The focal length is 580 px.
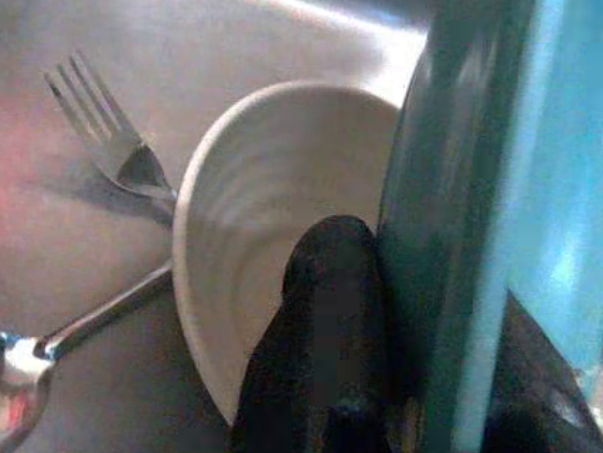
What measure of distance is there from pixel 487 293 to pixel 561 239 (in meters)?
0.122

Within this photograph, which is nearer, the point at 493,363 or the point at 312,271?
the point at 493,363

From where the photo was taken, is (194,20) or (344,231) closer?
(344,231)

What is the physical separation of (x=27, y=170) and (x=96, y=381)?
0.250ft

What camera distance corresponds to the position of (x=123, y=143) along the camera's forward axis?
22.5cm

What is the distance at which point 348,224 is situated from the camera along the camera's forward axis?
0.094m

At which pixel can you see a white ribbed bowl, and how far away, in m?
[259, 228], 0.235 m

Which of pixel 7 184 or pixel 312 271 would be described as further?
pixel 7 184

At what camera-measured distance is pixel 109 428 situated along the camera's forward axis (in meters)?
0.185

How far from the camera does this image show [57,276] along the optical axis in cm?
19.7

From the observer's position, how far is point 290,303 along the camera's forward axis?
0.249 feet

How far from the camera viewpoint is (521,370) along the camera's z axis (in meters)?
0.063

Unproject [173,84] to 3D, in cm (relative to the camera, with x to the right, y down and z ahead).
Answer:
(-5.5, -6.2, 25.0)

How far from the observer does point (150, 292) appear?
0.686 ft

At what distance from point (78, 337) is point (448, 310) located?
0.526 feet

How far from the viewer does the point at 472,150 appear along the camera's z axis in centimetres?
6.0

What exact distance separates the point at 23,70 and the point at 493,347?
213 mm

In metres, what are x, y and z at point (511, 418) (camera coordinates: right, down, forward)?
(0.022, 0.020, 0.060)
